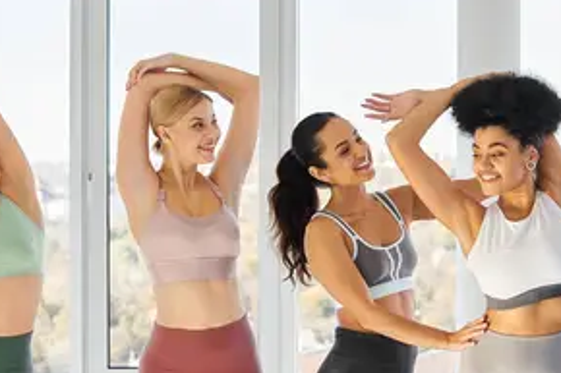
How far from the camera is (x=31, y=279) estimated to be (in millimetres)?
4223

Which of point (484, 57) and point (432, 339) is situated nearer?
point (432, 339)

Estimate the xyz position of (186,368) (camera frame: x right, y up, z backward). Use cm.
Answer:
(-26, -51, -405)

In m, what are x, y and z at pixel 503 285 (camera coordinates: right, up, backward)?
(0.58, -0.26, -3.70)

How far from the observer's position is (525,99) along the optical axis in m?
3.71

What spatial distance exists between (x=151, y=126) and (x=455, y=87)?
0.92 m

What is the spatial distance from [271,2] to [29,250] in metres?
2.39

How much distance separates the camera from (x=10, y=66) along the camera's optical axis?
642 cm

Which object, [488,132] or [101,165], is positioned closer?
[488,132]

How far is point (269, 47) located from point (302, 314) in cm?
118

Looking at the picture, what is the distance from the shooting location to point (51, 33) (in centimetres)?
641

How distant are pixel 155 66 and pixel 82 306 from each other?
2346 millimetres

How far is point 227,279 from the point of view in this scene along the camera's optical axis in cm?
418

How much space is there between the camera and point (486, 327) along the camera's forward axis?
3.69m

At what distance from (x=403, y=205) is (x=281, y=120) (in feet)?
7.16

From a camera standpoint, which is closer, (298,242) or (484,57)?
(298,242)

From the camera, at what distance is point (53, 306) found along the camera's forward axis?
21.1 ft

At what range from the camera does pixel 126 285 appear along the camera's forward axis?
6371 mm

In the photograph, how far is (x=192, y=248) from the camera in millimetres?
4105

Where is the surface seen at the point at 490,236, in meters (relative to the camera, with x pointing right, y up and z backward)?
(0.55, -0.13, -3.72)

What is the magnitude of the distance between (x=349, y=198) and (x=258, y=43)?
2426 millimetres
